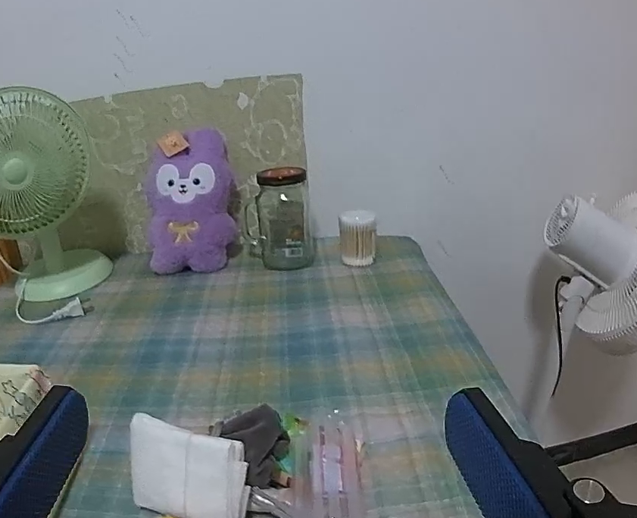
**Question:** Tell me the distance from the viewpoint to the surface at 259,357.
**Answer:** Around 47.9 cm.

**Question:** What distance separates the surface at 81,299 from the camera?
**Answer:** Around 61.9 cm.

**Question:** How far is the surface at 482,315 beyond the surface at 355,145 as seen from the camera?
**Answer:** Around 13.3 cm.

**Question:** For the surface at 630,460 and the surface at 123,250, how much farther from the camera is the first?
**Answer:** Around 28.7 cm.

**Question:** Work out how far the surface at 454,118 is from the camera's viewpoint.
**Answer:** Around 74.1 cm.

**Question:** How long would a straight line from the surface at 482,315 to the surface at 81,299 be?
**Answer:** Around 72.1 cm.

